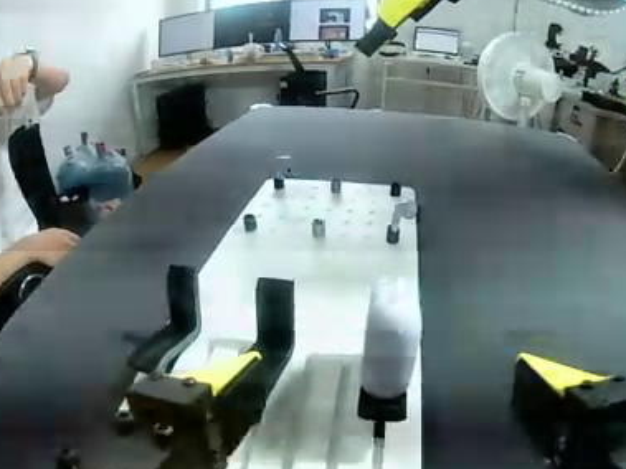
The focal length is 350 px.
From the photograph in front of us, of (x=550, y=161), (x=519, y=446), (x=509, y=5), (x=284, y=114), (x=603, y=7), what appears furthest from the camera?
(x=509, y=5)

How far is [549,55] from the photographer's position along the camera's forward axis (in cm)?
88.7

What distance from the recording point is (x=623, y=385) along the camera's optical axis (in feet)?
0.176

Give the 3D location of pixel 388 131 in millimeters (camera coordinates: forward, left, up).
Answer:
(541, -120, 169)

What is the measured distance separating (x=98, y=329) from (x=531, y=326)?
0.987 ft

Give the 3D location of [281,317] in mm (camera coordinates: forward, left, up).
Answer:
(178, 17, -43)

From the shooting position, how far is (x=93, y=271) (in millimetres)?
269

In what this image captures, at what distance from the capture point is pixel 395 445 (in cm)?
13.4

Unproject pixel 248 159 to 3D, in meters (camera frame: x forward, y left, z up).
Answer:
(0.452, 0.088, 0.098)

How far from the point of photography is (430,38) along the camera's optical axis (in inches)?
83.18

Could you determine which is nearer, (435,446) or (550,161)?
(435,446)

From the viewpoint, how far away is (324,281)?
23.5 cm

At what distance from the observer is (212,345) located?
0.191 meters

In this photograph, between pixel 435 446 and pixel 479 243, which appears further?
pixel 479 243

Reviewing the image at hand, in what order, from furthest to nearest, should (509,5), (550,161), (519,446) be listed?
(509,5)
(550,161)
(519,446)

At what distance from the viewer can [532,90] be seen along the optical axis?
2.870 ft

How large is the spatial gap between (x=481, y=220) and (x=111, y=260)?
34.8cm

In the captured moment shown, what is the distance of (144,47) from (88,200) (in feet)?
5.125

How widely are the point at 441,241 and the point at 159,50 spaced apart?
3113mm

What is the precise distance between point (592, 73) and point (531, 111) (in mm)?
831

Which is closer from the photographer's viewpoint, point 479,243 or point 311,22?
point 479,243

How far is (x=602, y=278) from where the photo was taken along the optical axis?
21.4cm

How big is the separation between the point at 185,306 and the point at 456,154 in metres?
0.406
